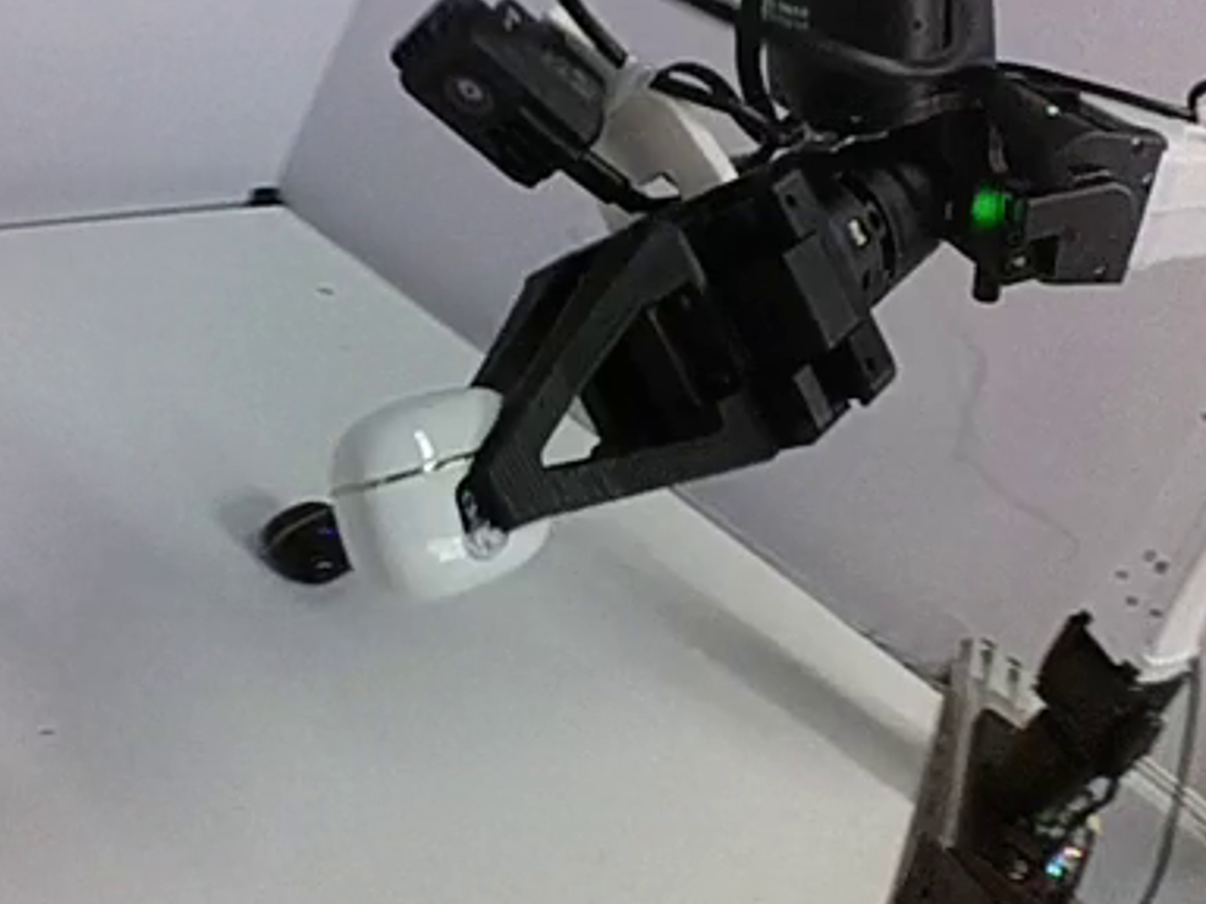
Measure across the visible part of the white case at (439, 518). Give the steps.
Physical span: about 4.5 cm
Edge pixels: (395, 401), (467, 592)
Span in the image = sqrt((467 - 395)^2 + (592 - 401)^2) = 204 px
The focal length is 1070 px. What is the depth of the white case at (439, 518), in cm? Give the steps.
Distance from the camera = focal length * physical span / span in the image = 1070 * 4.5 / 204 = 23.6 cm
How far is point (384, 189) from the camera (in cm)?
93.6
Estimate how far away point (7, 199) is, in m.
0.721
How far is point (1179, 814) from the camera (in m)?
0.686
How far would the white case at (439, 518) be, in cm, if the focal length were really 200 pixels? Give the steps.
Distance from the camera = focal length * physical span / span in the image = 200 * 4.5 / 204 = 4.4 cm
